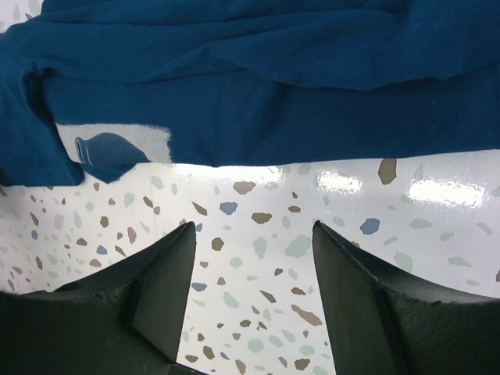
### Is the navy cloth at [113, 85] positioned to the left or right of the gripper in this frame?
Left.

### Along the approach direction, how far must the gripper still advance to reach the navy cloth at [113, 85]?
Approximately 0.154m.

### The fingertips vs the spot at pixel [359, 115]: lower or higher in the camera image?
Lower.

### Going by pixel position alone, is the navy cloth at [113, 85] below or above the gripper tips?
Above.

